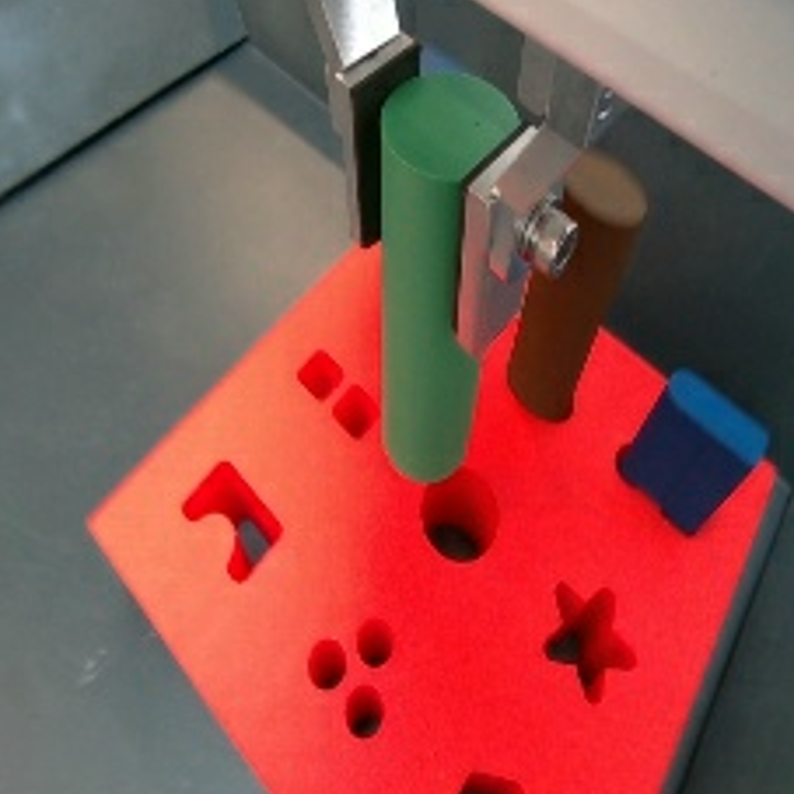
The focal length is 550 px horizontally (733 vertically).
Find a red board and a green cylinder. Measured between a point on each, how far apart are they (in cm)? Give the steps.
Red board: at (526, 631), depth ≈ 22.5 cm
Green cylinder: at (435, 131), depth ≈ 13.1 cm
Difference in the image plane ≈ 13.1 cm
Depth difference = 22.5 - 13.1 = 9.4 cm
Distance = sqrt(difference in the image plane^2 + depth difference^2) = sqrt(13.1^2 + 9.4^2) = 16.1 cm
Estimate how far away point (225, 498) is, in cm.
26.9
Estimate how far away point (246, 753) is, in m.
0.201
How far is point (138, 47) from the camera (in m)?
0.435
